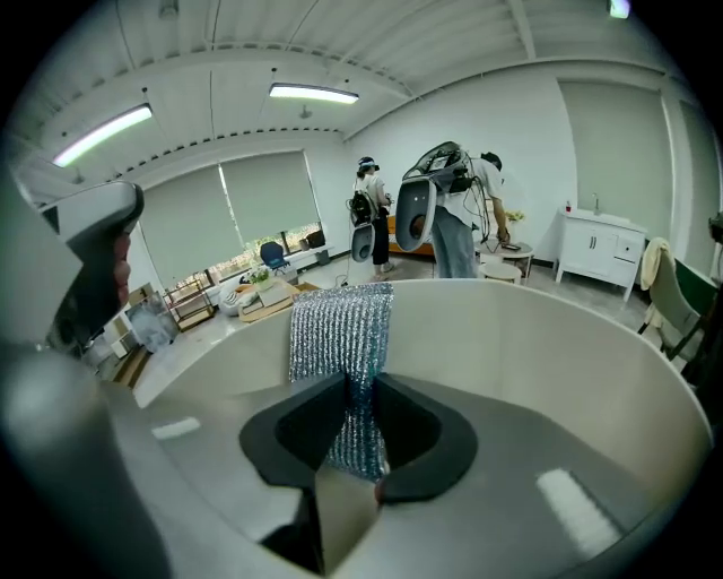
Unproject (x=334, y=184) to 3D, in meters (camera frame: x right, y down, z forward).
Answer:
(-0.613, -2.286, 3.318)

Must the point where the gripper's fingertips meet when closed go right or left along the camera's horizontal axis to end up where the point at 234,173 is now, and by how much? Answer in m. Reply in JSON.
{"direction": "left", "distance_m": 2.286}

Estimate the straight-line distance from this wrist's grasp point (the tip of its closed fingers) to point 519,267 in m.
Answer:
2.14

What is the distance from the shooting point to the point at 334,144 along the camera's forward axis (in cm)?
296.9

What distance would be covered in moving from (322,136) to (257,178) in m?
1.60

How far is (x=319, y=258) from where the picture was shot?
353.8 cm

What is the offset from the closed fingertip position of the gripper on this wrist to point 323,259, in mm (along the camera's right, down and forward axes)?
(-840, -716, 3446)

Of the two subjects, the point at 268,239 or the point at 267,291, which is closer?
the point at 267,291

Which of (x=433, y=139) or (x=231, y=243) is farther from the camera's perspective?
(x=231, y=243)

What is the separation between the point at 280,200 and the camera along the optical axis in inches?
114.86

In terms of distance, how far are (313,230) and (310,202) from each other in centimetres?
58.5

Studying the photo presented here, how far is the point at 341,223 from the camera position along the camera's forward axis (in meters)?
3.69

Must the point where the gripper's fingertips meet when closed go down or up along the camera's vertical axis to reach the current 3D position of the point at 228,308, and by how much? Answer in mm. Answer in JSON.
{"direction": "down", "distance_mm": 215}

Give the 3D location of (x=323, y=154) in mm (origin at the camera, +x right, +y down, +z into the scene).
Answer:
(-827, -2841, 2956)

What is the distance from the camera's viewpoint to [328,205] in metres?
3.40

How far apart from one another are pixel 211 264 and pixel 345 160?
3.44m

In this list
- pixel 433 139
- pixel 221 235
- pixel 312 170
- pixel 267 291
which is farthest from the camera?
pixel 312 170

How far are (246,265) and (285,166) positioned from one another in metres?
2.08

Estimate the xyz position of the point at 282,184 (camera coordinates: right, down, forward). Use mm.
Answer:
(-1564, -2059, 2833)

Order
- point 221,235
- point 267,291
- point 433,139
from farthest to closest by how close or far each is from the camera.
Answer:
point 221,235 > point 433,139 > point 267,291

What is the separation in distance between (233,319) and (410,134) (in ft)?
13.33

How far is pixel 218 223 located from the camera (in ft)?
7.73

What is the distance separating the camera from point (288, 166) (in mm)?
2759

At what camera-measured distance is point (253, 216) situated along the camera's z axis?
8.917 feet

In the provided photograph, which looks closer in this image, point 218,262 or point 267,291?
point 267,291

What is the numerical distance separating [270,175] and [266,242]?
4.259 feet

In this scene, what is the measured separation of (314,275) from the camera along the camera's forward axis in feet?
10.16
